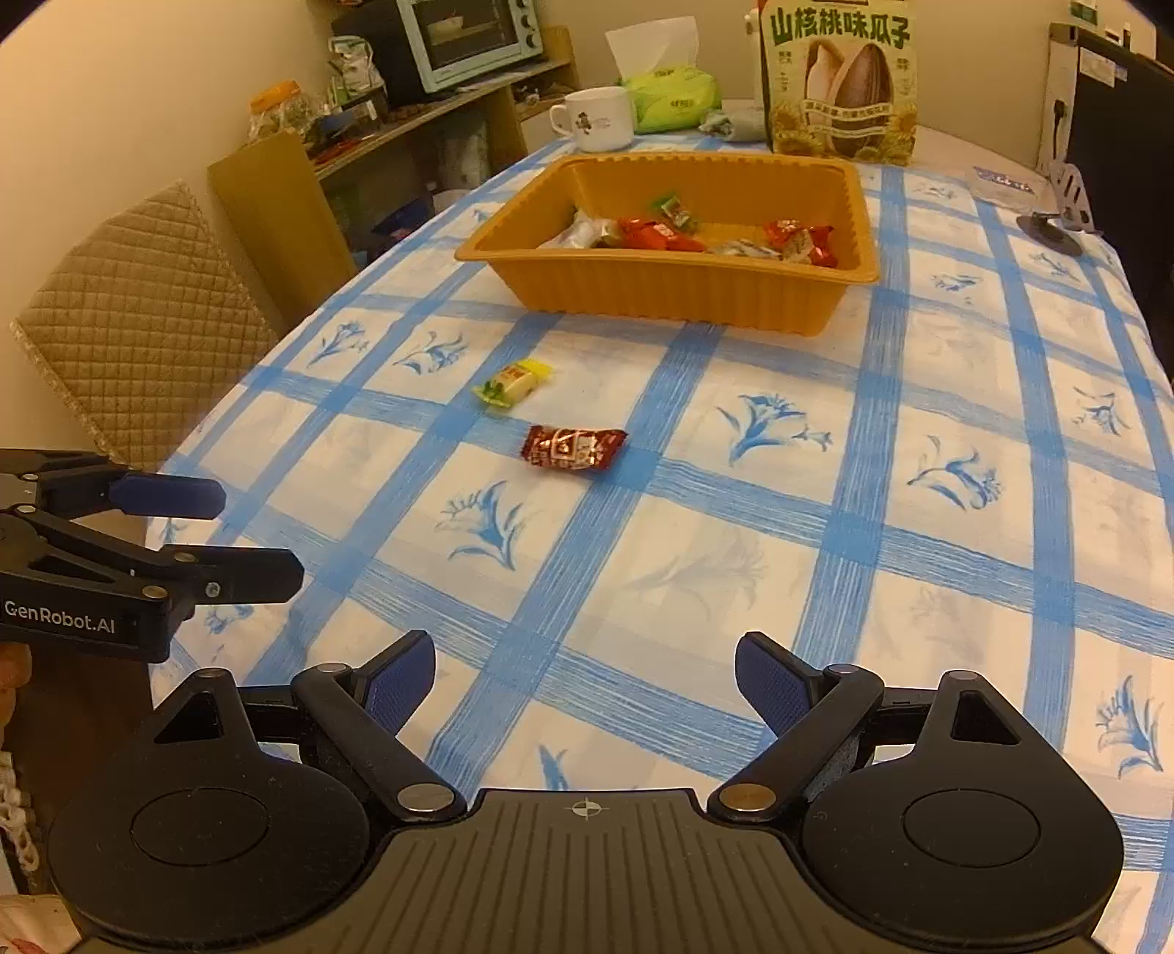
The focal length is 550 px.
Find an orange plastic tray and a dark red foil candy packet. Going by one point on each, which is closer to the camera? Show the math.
Orange plastic tray: pixel (735, 194), depth ≈ 41.2 cm
Dark red foil candy packet: pixel (564, 448), depth ≈ 28.4 cm
Compare the depths: 28.4 < 41.2
Closer to the camera: dark red foil candy packet
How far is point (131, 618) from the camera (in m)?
0.100
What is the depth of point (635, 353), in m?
0.343
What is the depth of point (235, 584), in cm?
15.0
